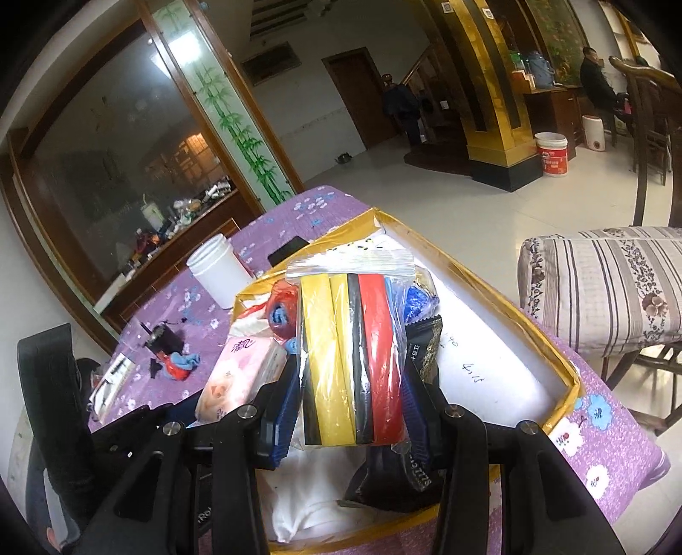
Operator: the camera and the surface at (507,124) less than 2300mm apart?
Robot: Yes.
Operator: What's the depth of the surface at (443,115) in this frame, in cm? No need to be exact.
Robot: 247cm.
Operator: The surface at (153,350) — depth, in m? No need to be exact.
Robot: 0.37m.
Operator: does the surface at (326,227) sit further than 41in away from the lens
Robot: No.
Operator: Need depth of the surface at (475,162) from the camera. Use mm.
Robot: 1820mm.
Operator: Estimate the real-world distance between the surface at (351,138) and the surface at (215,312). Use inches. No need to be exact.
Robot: 180in.
